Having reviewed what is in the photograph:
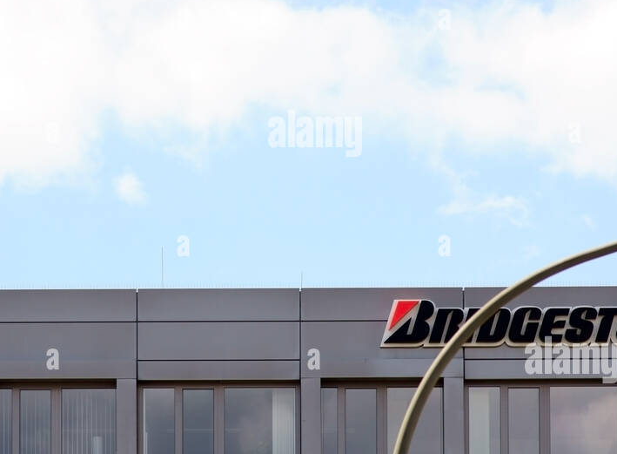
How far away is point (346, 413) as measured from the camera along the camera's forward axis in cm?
2706

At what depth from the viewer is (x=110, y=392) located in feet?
89.1

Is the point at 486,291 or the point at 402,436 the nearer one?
the point at 402,436

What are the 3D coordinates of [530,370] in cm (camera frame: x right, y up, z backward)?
(455, -294, -2687)

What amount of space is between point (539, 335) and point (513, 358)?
736mm

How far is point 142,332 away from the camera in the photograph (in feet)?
88.3

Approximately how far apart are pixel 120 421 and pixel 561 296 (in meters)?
9.40

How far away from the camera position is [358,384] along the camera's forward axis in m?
27.1

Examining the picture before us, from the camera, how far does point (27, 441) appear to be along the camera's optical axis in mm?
27183

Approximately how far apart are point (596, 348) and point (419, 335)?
3654mm

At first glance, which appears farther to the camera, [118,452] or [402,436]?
[118,452]

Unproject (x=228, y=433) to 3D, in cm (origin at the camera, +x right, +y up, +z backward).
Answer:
(-165, -425, -2716)

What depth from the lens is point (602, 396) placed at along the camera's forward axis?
88.9 ft

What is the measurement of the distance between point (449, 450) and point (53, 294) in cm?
872

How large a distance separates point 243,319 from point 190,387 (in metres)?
1.82

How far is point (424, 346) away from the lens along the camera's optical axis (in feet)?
87.9

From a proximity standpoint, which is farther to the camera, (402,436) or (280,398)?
(280,398)

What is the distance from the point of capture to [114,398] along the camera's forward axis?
27.2 meters

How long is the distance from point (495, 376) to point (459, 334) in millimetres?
10349

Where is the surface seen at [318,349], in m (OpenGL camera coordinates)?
(0.20, -2.50, -26.76)

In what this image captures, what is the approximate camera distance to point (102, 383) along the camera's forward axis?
27.1 meters
